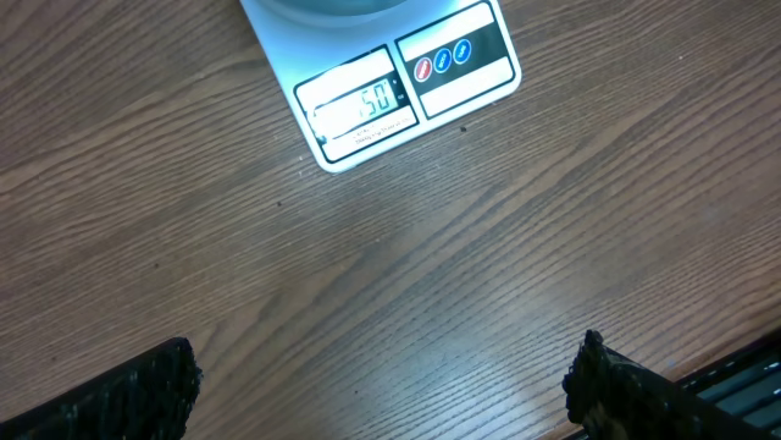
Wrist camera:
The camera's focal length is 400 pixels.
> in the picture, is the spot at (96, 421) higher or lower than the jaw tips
In the picture, the spot at (96, 421) appears lower than the jaw tips.
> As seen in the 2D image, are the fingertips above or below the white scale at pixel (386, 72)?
The fingertips appear below the white scale at pixel (386, 72) in the 2D image.
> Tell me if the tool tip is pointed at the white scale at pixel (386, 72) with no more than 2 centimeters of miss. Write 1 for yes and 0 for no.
0
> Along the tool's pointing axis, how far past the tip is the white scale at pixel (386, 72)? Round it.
About 21 centimeters, forward only.
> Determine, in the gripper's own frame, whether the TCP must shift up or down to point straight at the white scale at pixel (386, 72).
Go up.
